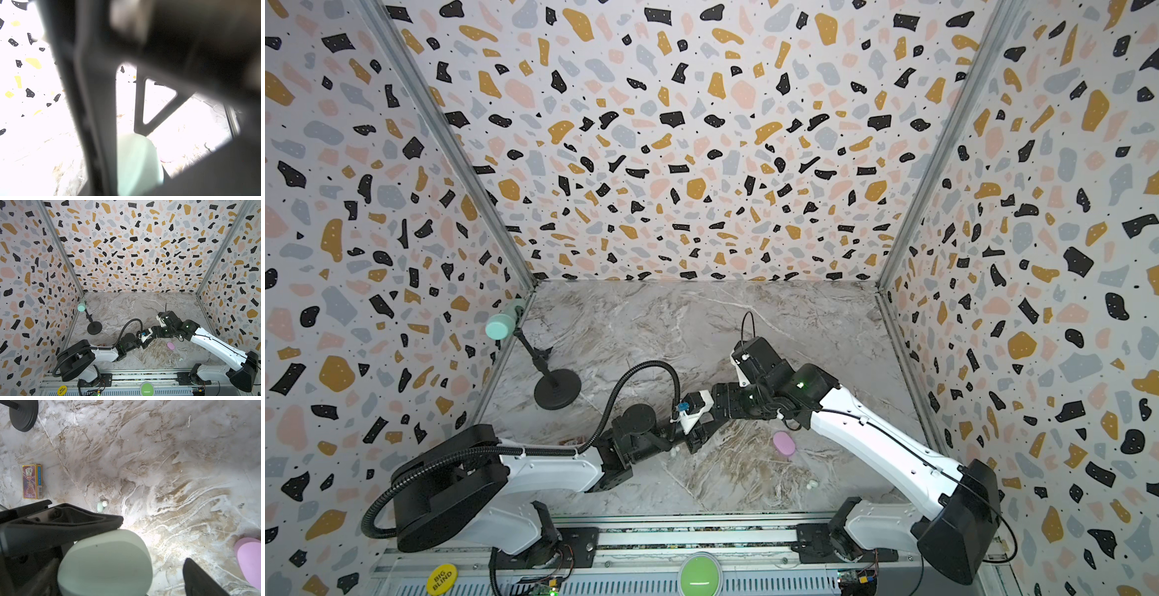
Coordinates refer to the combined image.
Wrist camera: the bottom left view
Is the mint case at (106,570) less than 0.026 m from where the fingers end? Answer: Yes.
